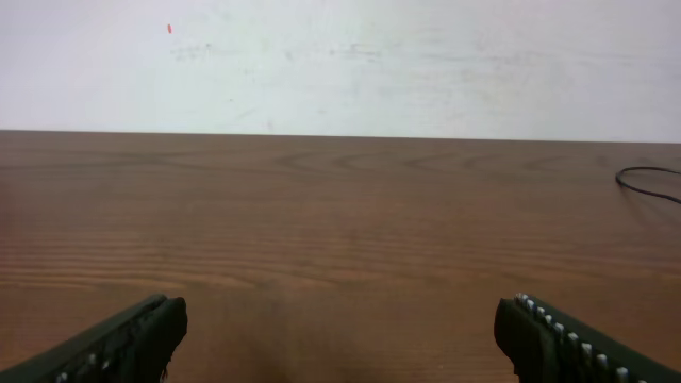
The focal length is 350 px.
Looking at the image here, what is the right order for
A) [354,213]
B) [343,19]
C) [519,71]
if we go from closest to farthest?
[354,213], [343,19], [519,71]

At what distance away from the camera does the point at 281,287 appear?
0.313 meters

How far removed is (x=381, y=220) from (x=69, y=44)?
51.7 centimetres

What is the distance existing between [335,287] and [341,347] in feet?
0.198

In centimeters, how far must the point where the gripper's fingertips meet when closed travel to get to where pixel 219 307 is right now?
22.9

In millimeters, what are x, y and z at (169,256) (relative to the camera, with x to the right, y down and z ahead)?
(-170, 63, 338)

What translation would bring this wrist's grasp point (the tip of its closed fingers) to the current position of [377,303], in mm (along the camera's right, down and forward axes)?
(31, 64, 208)

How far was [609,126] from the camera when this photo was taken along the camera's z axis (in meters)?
0.639

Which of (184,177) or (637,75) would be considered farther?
(637,75)

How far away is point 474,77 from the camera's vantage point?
1.868ft

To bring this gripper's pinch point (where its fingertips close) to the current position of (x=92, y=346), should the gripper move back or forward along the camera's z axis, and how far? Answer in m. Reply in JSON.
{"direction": "back", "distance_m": 0.033}

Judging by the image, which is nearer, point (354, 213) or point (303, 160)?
point (354, 213)

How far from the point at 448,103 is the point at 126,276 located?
52.1 cm

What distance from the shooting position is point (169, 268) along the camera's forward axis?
324 millimetres

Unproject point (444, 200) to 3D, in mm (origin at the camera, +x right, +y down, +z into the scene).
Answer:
(132, 11, 453)

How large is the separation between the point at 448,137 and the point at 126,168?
51.7 cm

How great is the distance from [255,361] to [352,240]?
0.159m

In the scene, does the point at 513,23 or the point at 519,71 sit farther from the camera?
the point at 519,71

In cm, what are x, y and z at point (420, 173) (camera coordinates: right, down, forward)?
(11.4, -2.7, 50.9)

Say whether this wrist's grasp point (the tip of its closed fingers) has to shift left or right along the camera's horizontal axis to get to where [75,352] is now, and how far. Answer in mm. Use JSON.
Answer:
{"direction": "left", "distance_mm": 46}

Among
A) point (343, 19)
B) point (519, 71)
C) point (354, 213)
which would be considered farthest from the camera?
point (519, 71)

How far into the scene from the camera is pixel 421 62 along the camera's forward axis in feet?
1.806

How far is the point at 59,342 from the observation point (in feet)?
0.840

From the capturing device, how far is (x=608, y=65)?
57.7cm

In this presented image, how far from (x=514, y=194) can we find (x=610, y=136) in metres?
0.340

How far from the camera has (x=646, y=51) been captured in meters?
0.571

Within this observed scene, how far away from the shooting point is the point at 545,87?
58.9 cm
